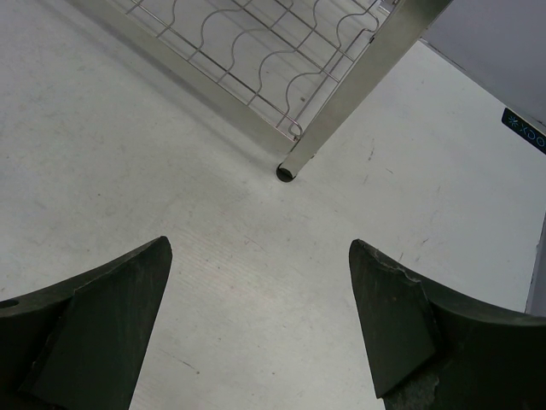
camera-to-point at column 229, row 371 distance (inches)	12.5
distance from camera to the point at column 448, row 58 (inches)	20.8
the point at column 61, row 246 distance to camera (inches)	12.1
